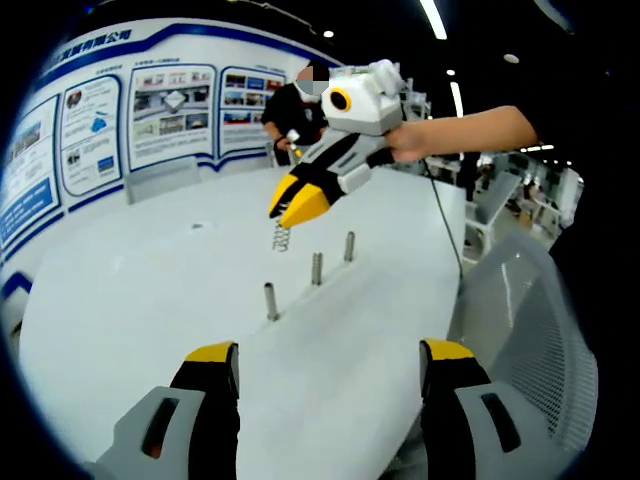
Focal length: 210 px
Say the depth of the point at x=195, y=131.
1621mm
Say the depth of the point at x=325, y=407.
166mm
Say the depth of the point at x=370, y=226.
554mm
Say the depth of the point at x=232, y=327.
245mm
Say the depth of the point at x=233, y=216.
559mm
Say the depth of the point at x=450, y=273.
381mm
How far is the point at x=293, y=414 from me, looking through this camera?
156mm
